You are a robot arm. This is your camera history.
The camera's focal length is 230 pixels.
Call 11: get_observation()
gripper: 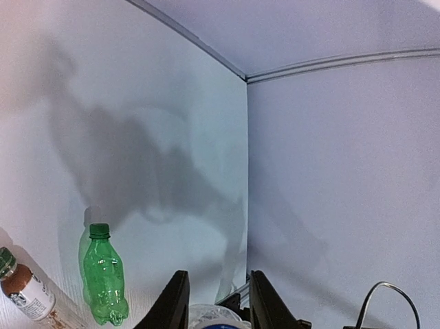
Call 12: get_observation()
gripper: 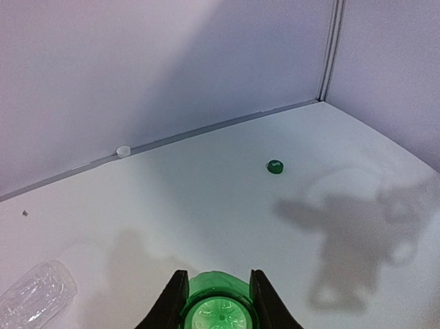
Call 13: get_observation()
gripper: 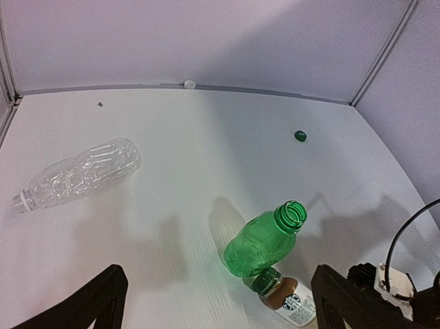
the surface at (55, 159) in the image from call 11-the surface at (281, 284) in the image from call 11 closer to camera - the surface at (55, 159) in the image from call 11
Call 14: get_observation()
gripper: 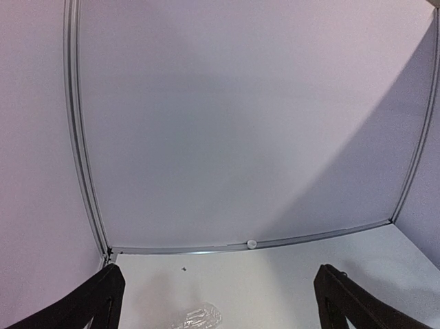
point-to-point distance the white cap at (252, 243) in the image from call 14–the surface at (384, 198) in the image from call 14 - 0.592 m
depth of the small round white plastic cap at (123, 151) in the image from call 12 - 0.473 m
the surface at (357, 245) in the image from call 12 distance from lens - 0.302 m
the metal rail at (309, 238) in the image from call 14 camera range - 0.770 m
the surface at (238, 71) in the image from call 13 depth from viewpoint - 0.623 m
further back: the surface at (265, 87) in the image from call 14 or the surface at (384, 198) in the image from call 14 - the surface at (384, 198) in the image from call 14
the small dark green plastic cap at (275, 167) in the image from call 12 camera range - 0.434 m
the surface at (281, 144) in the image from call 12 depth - 0.511 m
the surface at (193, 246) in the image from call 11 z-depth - 0.515 m
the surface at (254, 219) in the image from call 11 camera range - 0.786 m
